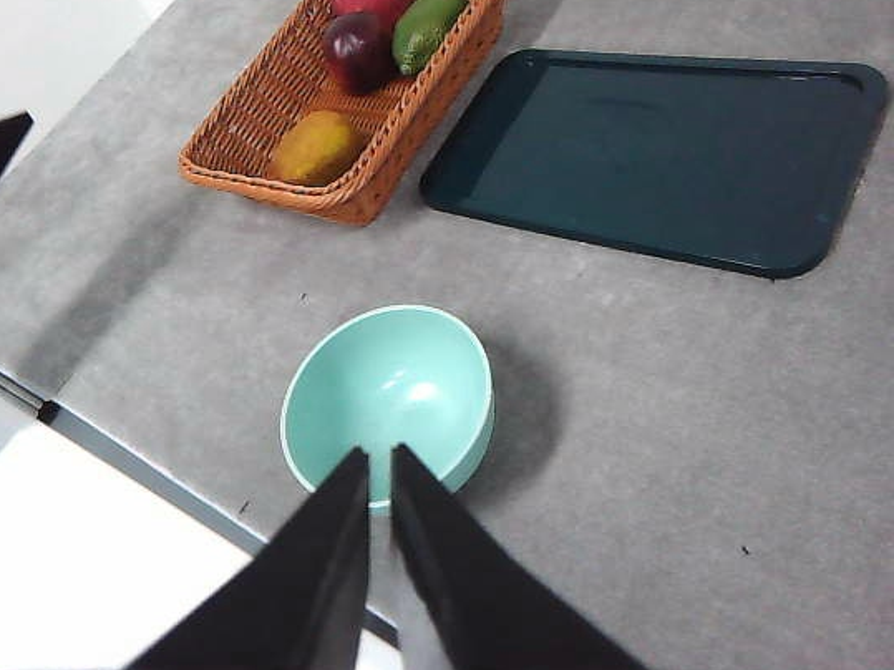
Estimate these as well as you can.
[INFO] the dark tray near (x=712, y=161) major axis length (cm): 26.7
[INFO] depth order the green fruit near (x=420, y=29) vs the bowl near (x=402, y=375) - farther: green fruit
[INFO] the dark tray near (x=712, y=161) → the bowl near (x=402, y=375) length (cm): 23.3
